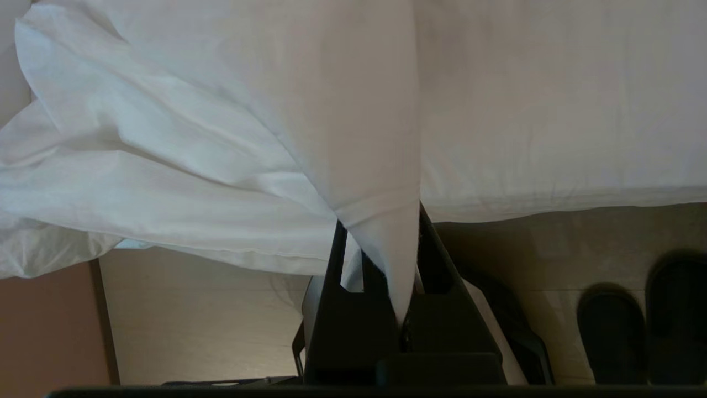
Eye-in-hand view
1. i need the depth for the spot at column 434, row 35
Relative to the camera, the spot at column 434, row 35 sits at a depth of 0.31 m.
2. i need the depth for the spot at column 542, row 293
Relative to the camera, the spot at column 542, row 293 sits at a depth of 0.87 m.
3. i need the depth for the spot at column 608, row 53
Relative to the camera, the spot at column 608, row 53 sits at a depth of 0.25 m.
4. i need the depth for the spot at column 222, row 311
Relative to the camera, the spot at column 222, row 311 sits at a depth of 1.37 m.
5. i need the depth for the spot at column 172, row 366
Relative to the camera, the spot at column 172, row 366 sits at a depth of 1.62 m.
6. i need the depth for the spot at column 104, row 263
Relative to the camera, the spot at column 104, row 263 sits at a depth of 1.76 m.
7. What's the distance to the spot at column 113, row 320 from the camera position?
The camera's distance to the spot at column 113, row 320 comes out to 1.83 m.
